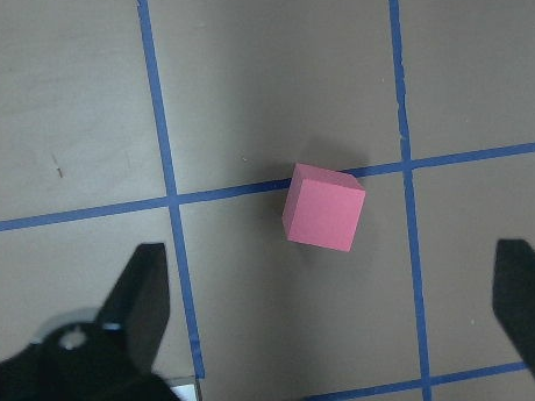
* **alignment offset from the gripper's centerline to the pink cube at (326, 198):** 14 millimetres to the right, 97 millimetres down.
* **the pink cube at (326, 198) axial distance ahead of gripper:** 312 millimetres.
